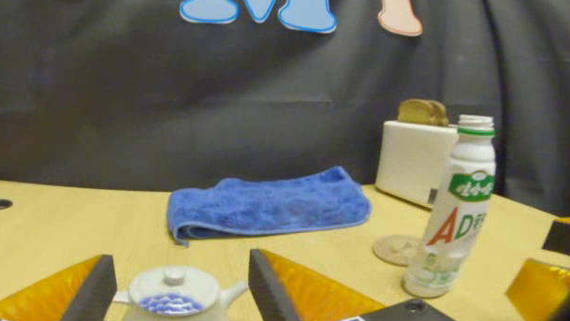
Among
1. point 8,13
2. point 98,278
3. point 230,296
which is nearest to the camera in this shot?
point 98,278

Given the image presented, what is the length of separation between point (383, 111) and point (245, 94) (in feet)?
1.157

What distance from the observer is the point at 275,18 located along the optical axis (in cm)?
55.5

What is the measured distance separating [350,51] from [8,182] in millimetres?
844

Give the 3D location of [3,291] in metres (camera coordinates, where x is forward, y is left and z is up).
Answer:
(0.173, 0.251, -0.166)

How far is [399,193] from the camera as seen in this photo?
0.629 m

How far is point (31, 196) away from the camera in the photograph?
1.393 ft

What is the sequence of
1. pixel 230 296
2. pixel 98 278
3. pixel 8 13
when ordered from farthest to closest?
pixel 8 13 → pixel 230 296 → pixel 98 278

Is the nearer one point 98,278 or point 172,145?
point 98,278

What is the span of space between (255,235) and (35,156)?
0.459 m

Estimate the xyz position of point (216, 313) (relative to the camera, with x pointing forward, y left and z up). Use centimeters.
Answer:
(17.6, 3.5, -11.7)

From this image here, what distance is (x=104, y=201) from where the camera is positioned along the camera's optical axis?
0.476m

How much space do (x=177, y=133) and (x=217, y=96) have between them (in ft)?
0.364

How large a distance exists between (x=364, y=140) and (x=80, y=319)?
0.699 meters

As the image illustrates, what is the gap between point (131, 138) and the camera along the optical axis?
51.5cm

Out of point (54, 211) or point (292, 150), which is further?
point (292, 150)

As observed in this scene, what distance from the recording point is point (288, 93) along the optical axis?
1.995 ft

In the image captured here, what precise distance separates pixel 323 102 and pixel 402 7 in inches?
15.66

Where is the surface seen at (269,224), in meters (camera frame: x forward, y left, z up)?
(0.449, 0.020, -0.108)

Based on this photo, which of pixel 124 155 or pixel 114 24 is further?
pixel 124 155

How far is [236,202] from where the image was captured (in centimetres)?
48.4

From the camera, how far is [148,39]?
471 mm

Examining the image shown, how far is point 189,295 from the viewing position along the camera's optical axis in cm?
16.8
